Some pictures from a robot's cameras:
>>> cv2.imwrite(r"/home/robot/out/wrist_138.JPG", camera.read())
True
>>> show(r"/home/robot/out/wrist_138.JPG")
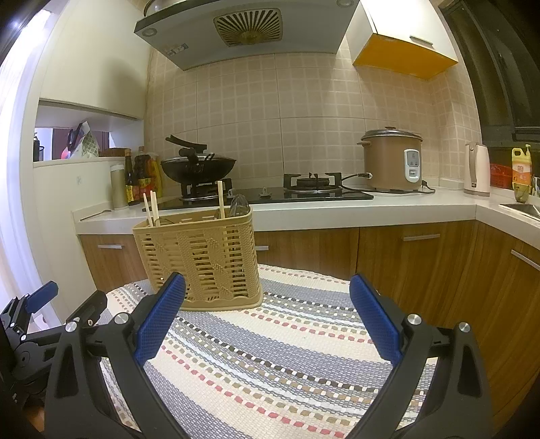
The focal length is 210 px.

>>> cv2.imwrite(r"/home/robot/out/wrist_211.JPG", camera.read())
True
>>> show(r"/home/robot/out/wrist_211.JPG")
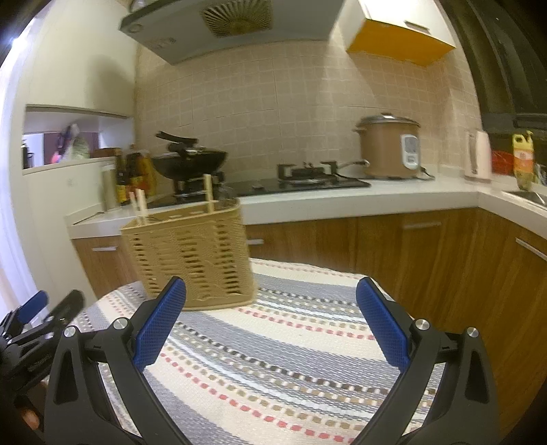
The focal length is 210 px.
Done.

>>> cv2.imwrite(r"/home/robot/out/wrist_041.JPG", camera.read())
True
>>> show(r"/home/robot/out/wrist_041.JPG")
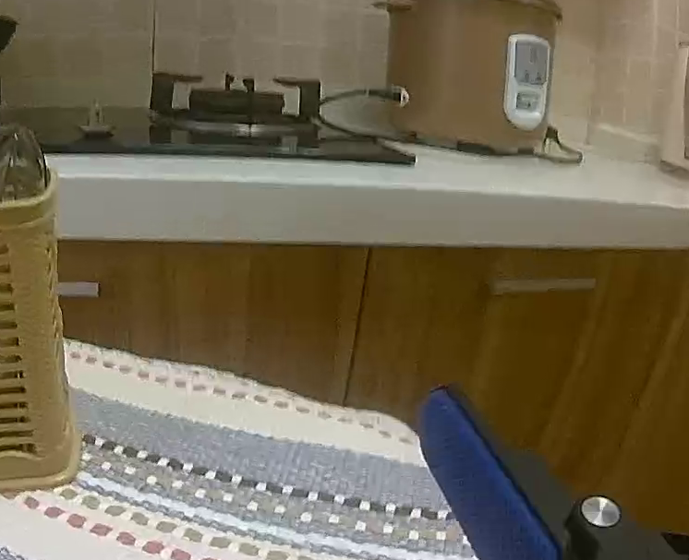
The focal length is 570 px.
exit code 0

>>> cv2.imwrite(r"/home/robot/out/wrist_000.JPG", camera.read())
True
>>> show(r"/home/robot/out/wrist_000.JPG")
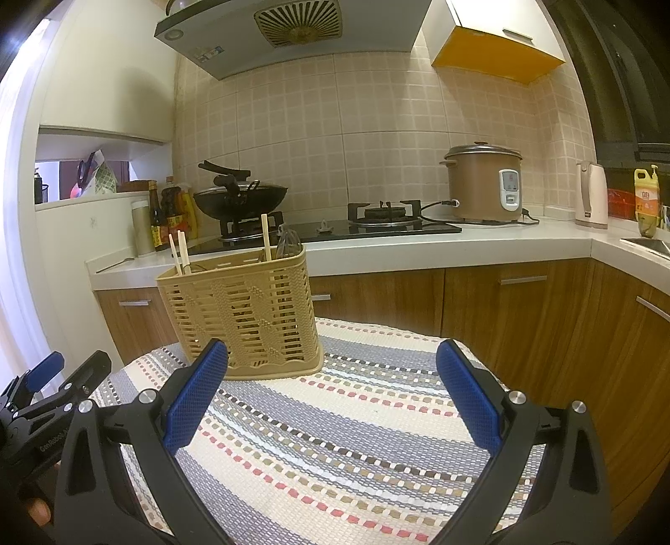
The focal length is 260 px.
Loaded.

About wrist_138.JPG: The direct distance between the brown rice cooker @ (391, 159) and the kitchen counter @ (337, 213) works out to 16 inches.
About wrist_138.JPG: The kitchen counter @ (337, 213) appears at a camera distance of 18 inches.
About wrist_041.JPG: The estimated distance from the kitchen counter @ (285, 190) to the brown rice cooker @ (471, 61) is 17 inches.
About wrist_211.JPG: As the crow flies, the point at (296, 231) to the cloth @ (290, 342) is 12 inches.
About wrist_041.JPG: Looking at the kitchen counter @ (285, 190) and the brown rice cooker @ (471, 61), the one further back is the brown rice cooker.
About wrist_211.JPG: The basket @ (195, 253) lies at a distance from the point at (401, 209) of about 18 inches.
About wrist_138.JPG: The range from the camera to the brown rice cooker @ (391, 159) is 26 inches.
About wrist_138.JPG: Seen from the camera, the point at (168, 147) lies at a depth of 41 inches.
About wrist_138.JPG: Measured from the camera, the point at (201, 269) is 11 inches away.
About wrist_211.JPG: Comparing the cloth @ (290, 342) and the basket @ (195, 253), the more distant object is the basket.
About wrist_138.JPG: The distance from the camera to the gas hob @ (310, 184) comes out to 29 inches.
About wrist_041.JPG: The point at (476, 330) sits 22 inches from the camera.
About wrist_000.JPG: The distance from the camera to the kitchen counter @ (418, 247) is 18 inches.
